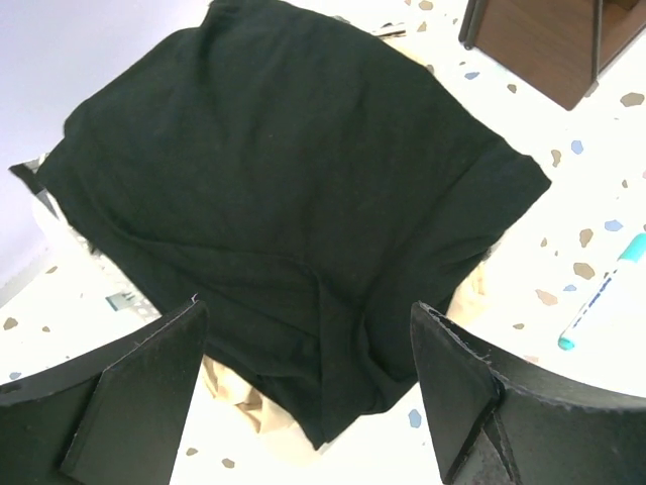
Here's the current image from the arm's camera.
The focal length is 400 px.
Which way is the wooden desk organiser seen at (557, 44), left or right of the gripper jaws? Right
How far ahead of the fingertips, in the direction they point, is the wooden desk organiser seen at (557, 44)? 27.0 cm
Does the blue pen seen at (570, 338) lie on the left-hand or right-hand side of the gripper? Right
Fingertips to the black cloth seen at (277, 169), what's the distance? 13.0 cm
Along the approach axis only, how far from the fingertips to the blue pen seen at (570, 338)? 7.9 cm
